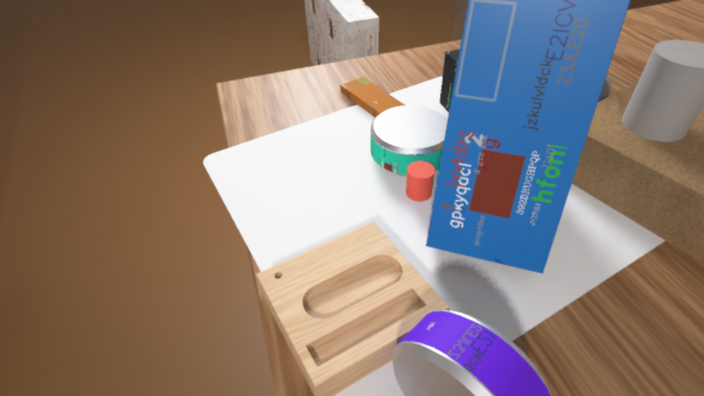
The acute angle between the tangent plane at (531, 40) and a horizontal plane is 71 deg.
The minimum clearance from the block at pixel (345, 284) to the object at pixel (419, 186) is 2.5 inches.
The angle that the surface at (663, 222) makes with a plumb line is 0 deg.
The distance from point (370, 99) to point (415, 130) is 4.4 inches.
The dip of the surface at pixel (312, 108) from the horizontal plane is 0 deg.
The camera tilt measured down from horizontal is 43 deg.
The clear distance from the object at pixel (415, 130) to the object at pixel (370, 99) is 0.6 inches.
